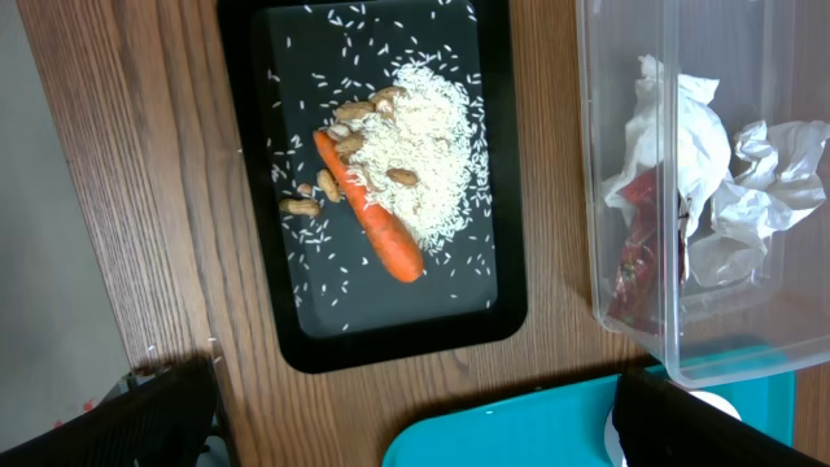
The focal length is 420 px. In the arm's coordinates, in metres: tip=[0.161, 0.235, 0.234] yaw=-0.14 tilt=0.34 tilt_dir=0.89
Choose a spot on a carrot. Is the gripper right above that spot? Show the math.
Carrot: at (396, 248)
Where the gripper would land: (360, 228)
Error right in the image ≈ 0.026 m
Error up in the image ≈ -0.012 m
Image right, in the arm's axes = (cos(yaw), sin(yaw)) = (cos(-0.14), sin(-0.14)) = (0.990, -0.140)
Image up, in the arm's axes = (-sin(yaw), cos(yaw)) = (0.140, 0.990)
Move = error right × image right + error up × image up = 0.026 × (0.990, -0.140) + (-0.012) × (0.140, 0.990) = (0.024, -0.016) m
Target = tip + move = (0.161, 0.235) + (0.024, -0.016) = (0.185, 0.219) m
Distance to move = √(0.024² + (-0.016)²) = 0.029 m
Lined up (within 0.02 m)? 0.029 ≥ 0.02, so no
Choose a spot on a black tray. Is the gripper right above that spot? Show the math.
Black tray: at (393, 319)
Where the gripper would land: (360, 228)
Error right in the image ≈ 0.027 m
Error up in the image ≈ -0.076 m
Image right, in the arm's axes = (cos(yaw), sin(yaw)) = (cos(-0.14), sin(-0.14)) = (0.990, -0.140)
Image up, in the arm's axes = (-sin(yaw), cos(yaw)) = (0.140, 0.990)
Move = error right × image right + error up × image up = 0.027 × (0.990, -0.140) + (-0.076) × (0.140, 0.990) = (0.016, -0.079) m
Target = tip + move = (0.161, 0.235) + (0.016, -0.079) = (0.177, 0.156) m
Distance to move = √(0.016² + (-0.079)²) = 0.081 m
Lined up (within 0.02 m)? 0.081 ≥ 0.02, so no
